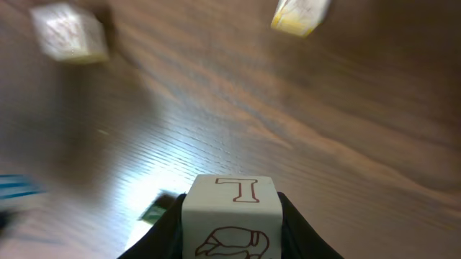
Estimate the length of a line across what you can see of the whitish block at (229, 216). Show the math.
Real size: about 3.0 cm
Endpoints: (181, 216), (282, 216)
Size in the image = 282 - 181 = 101 px
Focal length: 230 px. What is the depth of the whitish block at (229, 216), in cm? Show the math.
Distance = focal length * real size / size in the image = 230 * 3.0 / 101 = 6.8 cm
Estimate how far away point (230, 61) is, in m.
0.186
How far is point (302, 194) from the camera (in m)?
0.203
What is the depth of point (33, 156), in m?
0.215
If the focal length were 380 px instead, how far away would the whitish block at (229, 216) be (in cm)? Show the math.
Distance = focal length * real size / size in the image = 380 * 3.0 / 101 = 11.3 cm
